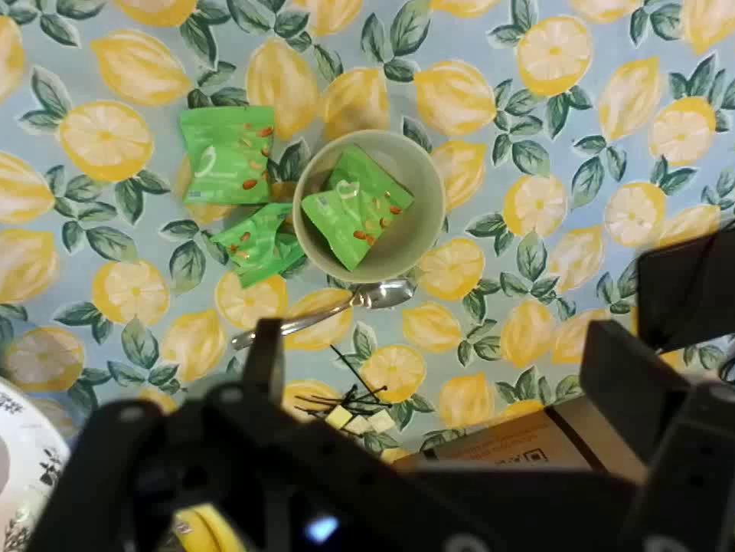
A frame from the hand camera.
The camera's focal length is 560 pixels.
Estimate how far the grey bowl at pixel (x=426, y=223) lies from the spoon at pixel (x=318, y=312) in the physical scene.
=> 0.155 m
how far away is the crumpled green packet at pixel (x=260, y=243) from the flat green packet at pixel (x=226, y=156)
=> 0.088 m
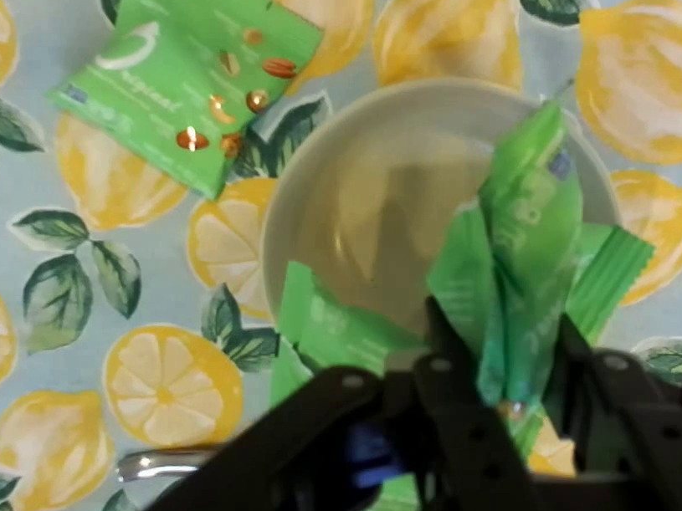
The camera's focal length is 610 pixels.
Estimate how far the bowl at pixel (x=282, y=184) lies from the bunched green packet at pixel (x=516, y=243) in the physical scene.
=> 0.128 m
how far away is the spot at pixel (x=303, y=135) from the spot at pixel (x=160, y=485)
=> 0.219 m
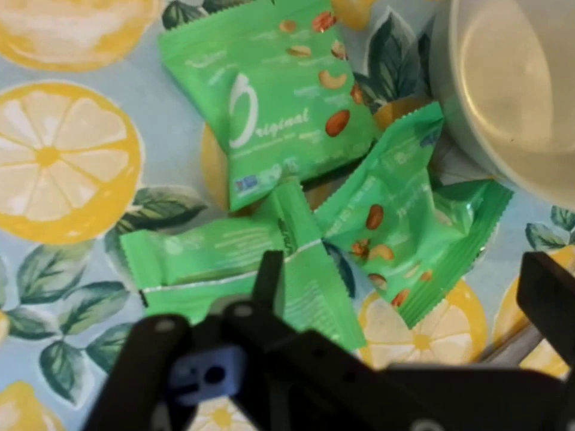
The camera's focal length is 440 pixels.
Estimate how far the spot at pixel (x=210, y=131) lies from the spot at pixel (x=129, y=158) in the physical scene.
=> 0.041 m
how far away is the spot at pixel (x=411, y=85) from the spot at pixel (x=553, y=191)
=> 0.091 m
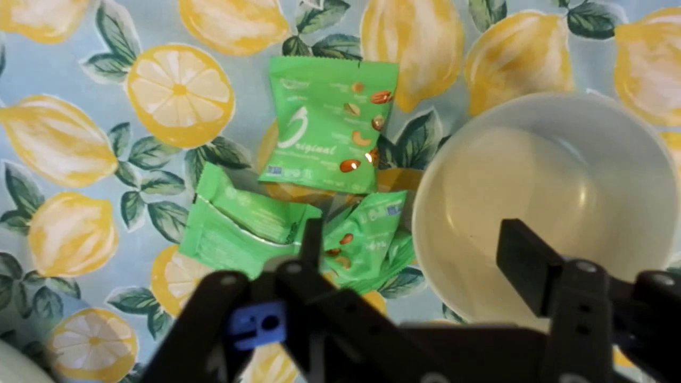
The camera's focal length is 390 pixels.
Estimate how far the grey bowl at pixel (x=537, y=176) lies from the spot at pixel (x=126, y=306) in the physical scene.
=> 0.349 m
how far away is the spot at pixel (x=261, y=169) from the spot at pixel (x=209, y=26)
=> 0.105 m
